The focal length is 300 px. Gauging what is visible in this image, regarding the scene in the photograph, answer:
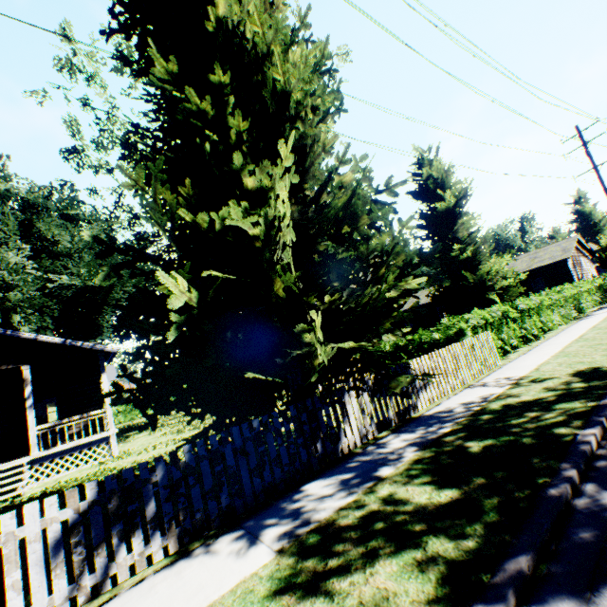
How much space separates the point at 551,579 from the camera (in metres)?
2.37

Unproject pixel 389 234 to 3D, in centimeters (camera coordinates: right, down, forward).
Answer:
(163, -131, 578)

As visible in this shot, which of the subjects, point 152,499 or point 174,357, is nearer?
point 152,499

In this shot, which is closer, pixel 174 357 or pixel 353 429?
pixel 174 357

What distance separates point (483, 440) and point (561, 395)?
100 inches

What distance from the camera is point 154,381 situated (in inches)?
216

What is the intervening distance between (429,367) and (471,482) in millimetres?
4841

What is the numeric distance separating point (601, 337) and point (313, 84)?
1269 centimetres

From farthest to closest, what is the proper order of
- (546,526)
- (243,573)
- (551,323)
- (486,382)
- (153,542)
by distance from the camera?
(551,323), (486,382), (153,542), (243,573), (546,526)

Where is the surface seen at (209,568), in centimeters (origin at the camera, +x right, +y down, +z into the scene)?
(-107, 301, 345)

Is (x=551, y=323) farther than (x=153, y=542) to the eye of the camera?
Yes

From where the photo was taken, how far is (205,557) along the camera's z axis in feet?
12.1

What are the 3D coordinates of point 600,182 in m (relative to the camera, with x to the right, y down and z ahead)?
(18.74, -7.62, 19.12)

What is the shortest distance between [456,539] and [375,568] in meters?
0.83

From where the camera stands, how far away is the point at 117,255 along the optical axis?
29.1m

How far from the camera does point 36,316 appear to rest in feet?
79.9

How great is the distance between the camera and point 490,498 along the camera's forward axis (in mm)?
3373

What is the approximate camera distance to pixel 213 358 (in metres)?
4.49

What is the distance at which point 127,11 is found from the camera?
23.5ft

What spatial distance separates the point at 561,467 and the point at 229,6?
10332 millimetres

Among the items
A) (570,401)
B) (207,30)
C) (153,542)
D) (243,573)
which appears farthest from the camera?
(207,30)

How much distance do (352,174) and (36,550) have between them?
7388 mm

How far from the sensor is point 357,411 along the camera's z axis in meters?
6.51
